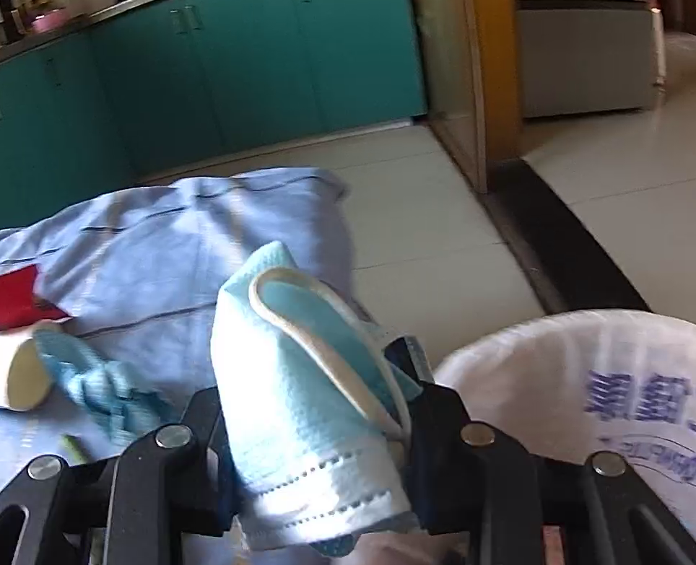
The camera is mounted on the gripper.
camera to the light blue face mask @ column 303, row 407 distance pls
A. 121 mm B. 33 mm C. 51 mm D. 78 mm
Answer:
D. 78 mm
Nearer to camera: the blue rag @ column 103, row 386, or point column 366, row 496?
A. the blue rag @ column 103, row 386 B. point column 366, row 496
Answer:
B. point column 366, row 496
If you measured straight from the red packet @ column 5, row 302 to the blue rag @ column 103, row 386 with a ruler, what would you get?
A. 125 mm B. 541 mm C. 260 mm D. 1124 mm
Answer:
A. 125 mm
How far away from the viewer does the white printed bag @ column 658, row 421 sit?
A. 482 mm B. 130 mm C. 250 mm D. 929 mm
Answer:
C. 250 mm
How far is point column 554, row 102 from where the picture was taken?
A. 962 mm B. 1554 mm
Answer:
B. 1554 mm
